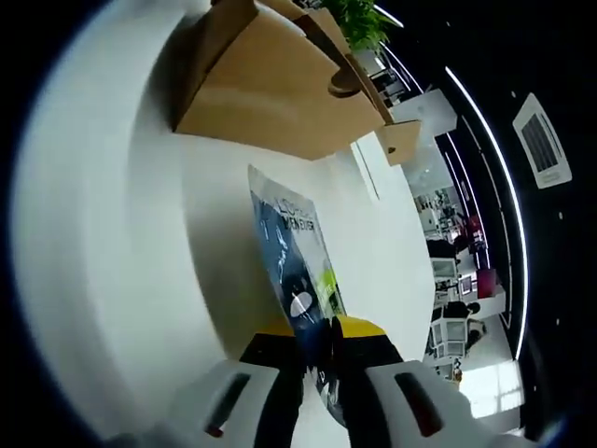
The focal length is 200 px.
Point 298,130 is it farther from camera than point 360,257? Yes or no?
Answer:
no
Which object lies further away from the lens, point 259,94 or point 350,299?
Answer:
point 350,299
Has point 383,79 got more than 3100 millimetres of space between it and the camera? Yes or no?
Answer:
yes
At what distance from the camera does point 168,210 appear?
Answer:
86 millimetres
Tell me the distance from the viewpoint to point 174,304.
Answer:
76 millimetres
Tell me how far it is between point 383,79 and point 360,257.
Answer:
6033 millimetres
